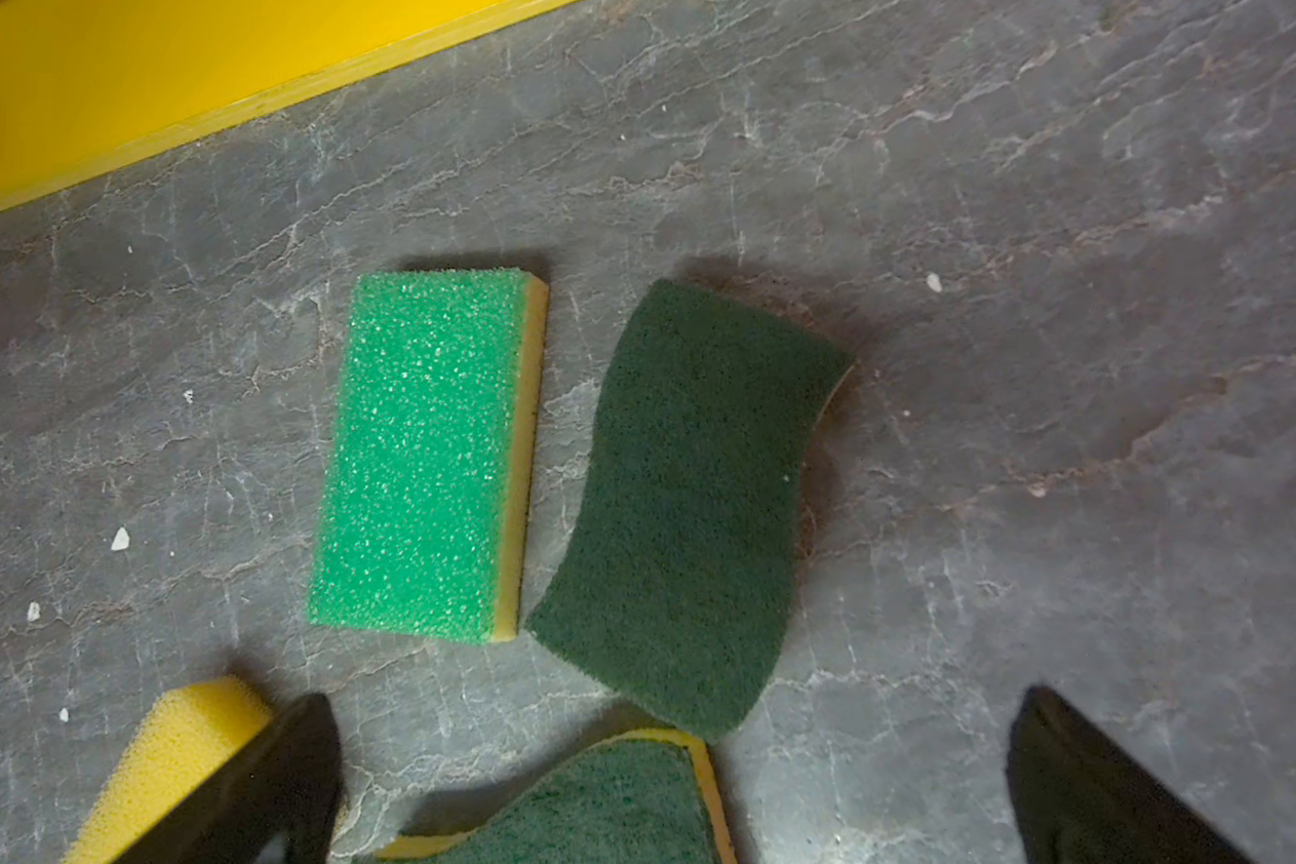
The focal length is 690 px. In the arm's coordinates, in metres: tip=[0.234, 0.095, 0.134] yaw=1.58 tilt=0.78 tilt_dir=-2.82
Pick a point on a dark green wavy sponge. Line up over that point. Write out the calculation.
Dark green wavy sponge: pixel (666, 601)
Going straight down, the gripper lands at: (767, 640)
Offset right in the picture: about -0.027 m
Offset up in the picture: about 0.009 m
Picture right, in the arm's axes = (cos(yaw), sin(yaw)) = (cos(1.58), sin(1.58)) = (-0.009, 1.000)
Picture up, in the arm's axes = (-sin(yaw), cos(yaw)) = (-1.000, -0.009)
Move = offset right * picture right + offset up * picture up = -0.027 * (-0.009, 1.000) + 0.009 * (-1.000, -0.009) = (-0.009, -0.027) m
New position = tip + move = (0.234, 0.095) + (-0.009, -0.027) = (0.225, 0.068) m
Distance to move = sqrt((-0.009)^2 + (-0.027)^2) = 0.028 m
Already lined up (within 0.02 m)? 0.028 >= 0.02, so no
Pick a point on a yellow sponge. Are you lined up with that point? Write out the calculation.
Yellow sponge: pixel (200, 721)
Going straight down, the gripper lands at: (767, 640)
Offset right in the picture: about -0.185 m
Offset up in the picture: about -0.027 m
Picture right, in the arm's axes = (cos(yaw), sin(yaw)) = (cos(1.58), sin(1.58)) = (-0.009, 1.000)
Picture up, in the arm's axes = (-sin(yaw), cos(yaw)) = (-1.000, -0.009)
Move = offset right * picture right + offset up * picture up = -0.185 * (-0.009, 1.000) + (-0.027) * (-1.000, -0.009) = (0.029, -0.185) m
New position = tip + move = (0.234, 0.095) + (0.029, -0.185) = (0.263, -0.090) m
Distance to move = sqrt(0.029^2 + (-0.185)^2) = 0.187 m
Lined up (within 0.02 m)? 0.187 >= 0.02, so no
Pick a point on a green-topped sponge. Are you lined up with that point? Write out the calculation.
Green-topped sponge: pixel (420, 554)
Going straight down, the gripper lands at: (767, 640)
Offset right in the picture: about -0.110 m
Offset up in the picture: about 0.022 m
Picture right, in the arm's axes = (cos(yaw), sin(yaw)) = (cos(1.58), sin(1.58)) = (-0.009, 1.000)
Picture up, in the arm's axes = (-sin(yaw), cos(yaw)) = (-1.000, -0.009)
Move = offset right * picture right + offset up * picture up = -0.110 * (-0.009, 1.000) + 0.022 * (-1.000, -0.009) = (-0.021, -0.110) m
New position = tip + move = (0.234, 0.095) + (-0.021, -0.110) = (0.213, -0.015) m
Distance to move = sqrt((-0.021)^2 + (-0.110)^2) = 0.112 m
Lined up (within 0.02 m)? 0.112 >= 0.02, so no
